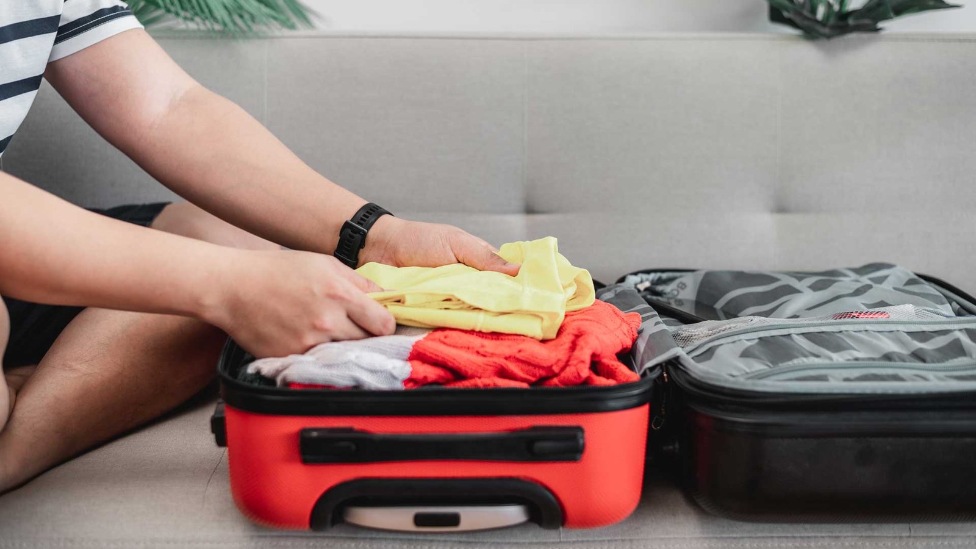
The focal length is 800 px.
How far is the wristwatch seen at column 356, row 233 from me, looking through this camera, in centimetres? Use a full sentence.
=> Along the camera's viewing axis, the wristwatch seen at column 356, row 233 is 82.3 centimetres out.
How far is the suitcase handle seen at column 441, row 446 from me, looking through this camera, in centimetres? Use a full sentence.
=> Along the camera's viewing axis, the suitcase handle seen at column 441, row 446 is 60.0 centimetres out.
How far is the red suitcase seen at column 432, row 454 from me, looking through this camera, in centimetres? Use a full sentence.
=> Along the camera's viewing axis, the red suitcase seen at column 432, row 454 is 60.2 centimetres out.
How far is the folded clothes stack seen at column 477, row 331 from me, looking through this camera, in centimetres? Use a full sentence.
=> Along the camera's viewing axis, the folded clothes stack seen at column 477, row 331 is 66.5 centimetres out.
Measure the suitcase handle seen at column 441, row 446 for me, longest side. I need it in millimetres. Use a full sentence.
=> Measured along its longest side, the suitcase handle seen at column 441, row 446 is about 214 millimetres.
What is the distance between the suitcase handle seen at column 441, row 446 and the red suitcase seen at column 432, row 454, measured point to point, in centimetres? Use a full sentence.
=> As the crow flies, the suitcase handle seen at column 441, row 446 to the red suitcase seen at column 432, row 454 is 1.1 centimetres.
